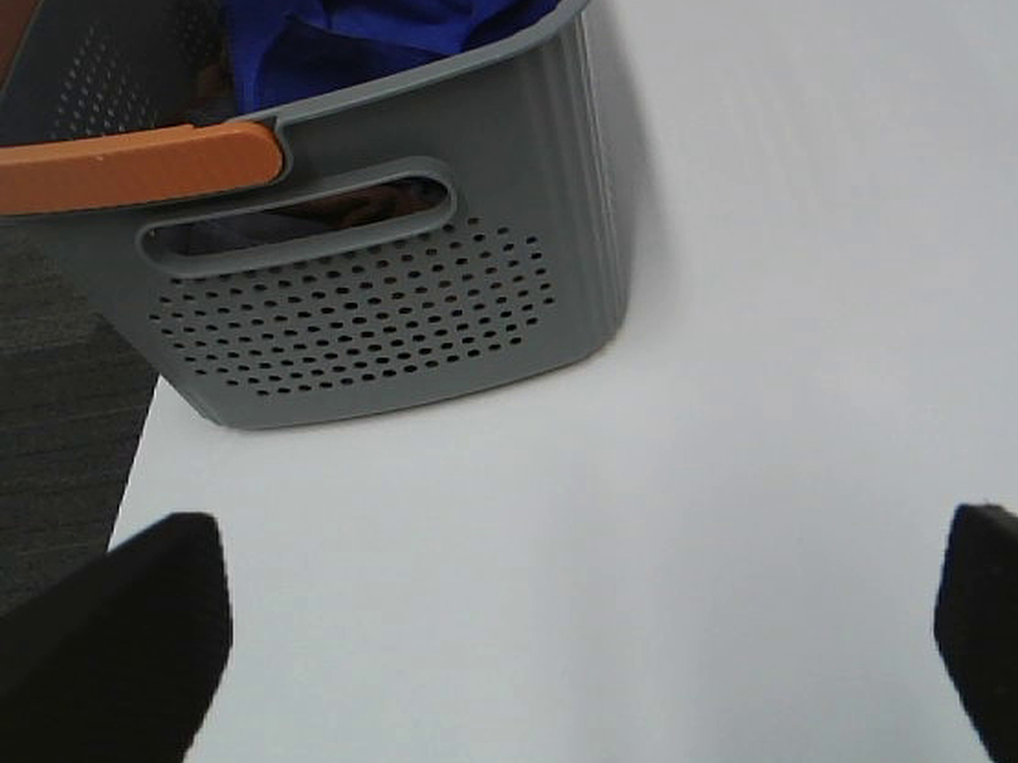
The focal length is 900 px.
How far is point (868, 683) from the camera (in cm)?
34.5
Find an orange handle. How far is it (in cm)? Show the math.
Location: (131, 164)
Endpoints: (135, 132), (144, 203)
Span in pixels = √((144 - 135)² + (203 - 132)²) = 72 px
Real span ≈ 2.5 cm
Depth = focal length · real span / span in pixels = 900 · 2.5 / 72 = 31.2 cm
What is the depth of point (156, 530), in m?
0.108
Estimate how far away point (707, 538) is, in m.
0.393
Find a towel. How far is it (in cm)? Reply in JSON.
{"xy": [365, 0], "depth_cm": 57.4}
